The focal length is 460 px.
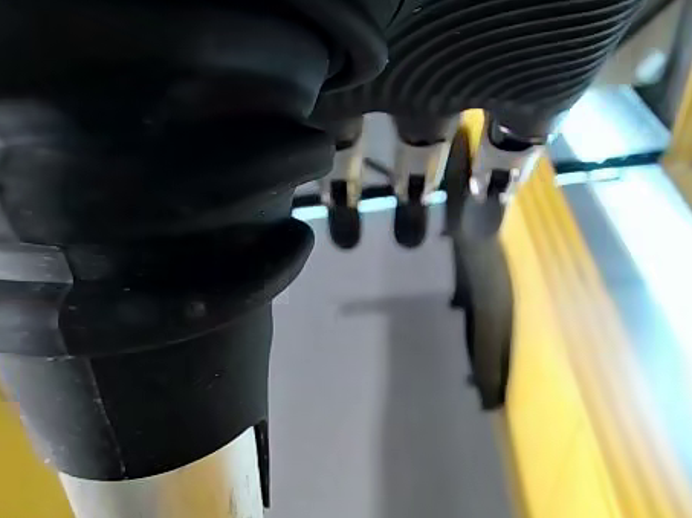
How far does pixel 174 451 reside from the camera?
0.251 feet

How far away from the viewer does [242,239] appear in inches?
2.60

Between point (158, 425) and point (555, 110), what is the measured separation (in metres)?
0.10

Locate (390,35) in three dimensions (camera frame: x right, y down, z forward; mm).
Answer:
(7, -36, 78)

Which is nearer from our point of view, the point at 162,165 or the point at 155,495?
the point at 162,165

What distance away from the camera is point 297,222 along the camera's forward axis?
0.08 meters

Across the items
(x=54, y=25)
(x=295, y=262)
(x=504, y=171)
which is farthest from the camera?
(x=504, y=171)

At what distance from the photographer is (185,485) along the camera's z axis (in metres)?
0.08

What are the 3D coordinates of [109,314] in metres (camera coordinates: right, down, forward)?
(-0.029, 0.007, 0.057)

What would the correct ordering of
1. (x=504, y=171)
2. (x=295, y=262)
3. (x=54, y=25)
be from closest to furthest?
(x=54, y=25), (x=295, y=262), (x=504, y=171)

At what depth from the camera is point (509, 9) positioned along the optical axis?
0.255 feet

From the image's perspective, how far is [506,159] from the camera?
0.15 metres

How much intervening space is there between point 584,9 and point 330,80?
4.4 cm

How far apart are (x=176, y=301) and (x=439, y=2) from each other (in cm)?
6.0

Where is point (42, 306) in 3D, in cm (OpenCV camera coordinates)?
(-3.7, 0.6, 5.6)

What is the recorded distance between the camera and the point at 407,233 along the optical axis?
0.20m

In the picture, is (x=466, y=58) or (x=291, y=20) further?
(x=466, y=58)

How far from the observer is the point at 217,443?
81 millimetres

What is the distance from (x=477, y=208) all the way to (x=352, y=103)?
9.4 centimetres

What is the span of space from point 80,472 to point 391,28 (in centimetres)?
8.8

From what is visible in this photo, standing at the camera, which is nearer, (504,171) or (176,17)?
(176,17)

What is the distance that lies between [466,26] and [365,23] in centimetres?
2.9

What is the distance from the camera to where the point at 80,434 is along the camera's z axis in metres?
0.07
